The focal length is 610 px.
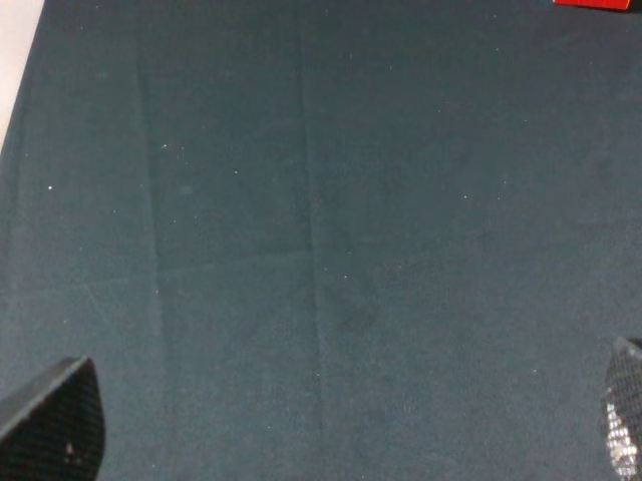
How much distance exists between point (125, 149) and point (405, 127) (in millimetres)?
198

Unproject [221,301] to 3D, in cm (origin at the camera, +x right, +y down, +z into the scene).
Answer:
(-6.5, 3.5, 37.1)

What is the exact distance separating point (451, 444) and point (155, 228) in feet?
0.74

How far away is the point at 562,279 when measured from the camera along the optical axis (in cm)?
36.5

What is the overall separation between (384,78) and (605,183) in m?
0.17

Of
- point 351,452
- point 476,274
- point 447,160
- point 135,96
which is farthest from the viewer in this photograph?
point 135,96

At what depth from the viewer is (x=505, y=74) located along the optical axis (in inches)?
17.34

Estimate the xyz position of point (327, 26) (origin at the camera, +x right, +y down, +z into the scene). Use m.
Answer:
(0.000, -0.170, 0.478)

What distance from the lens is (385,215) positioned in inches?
15.49

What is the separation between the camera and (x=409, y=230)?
1.269 ft

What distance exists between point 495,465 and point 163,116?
0.32 m

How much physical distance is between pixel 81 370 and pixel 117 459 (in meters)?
0.26

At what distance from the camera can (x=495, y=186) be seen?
1.306ft

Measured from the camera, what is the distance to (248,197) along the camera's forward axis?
407 mm

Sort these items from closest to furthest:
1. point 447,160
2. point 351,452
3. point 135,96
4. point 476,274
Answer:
1. point 351,452
2. point 476,274
3. point 447,160
4. point 135,96

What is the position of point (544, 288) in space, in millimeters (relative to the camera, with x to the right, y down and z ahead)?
(129, 26, 363)

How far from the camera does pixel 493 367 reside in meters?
0.34

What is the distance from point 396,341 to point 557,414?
9.3 cm

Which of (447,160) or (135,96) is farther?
(135,96)

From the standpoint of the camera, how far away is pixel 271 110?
0.44 metres

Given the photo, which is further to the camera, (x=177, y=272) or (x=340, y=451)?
(x=177, y=272)

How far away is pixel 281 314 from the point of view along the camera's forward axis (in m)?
0.36

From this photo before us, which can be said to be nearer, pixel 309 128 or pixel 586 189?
pixel 586 189
